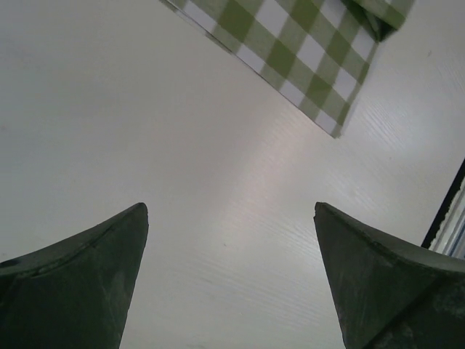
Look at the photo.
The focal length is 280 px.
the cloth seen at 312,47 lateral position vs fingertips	75 millimetres to the right
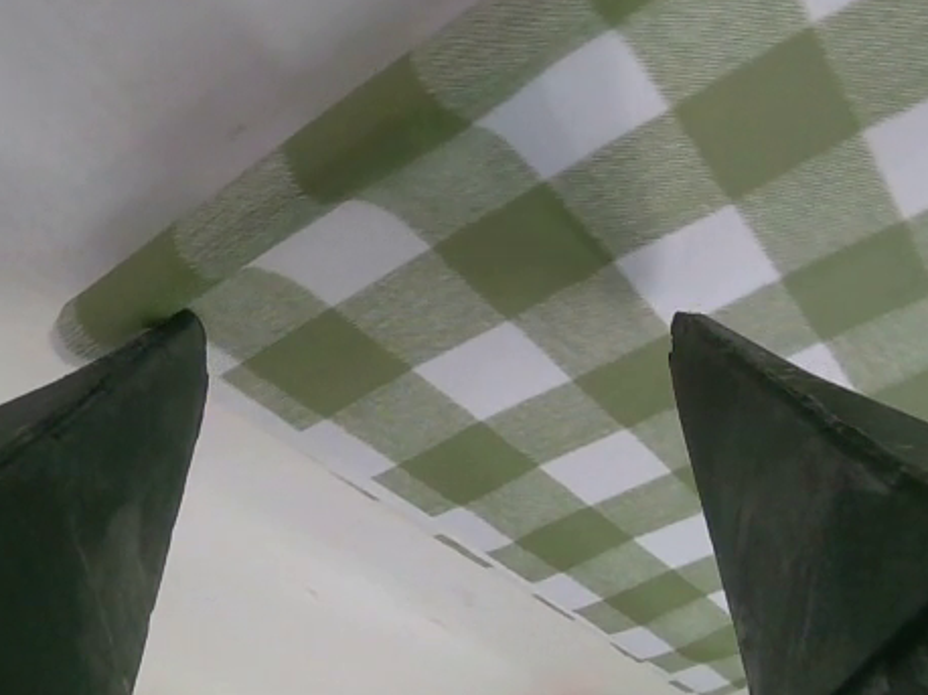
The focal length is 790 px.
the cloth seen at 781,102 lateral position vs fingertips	57 millimetres to the right
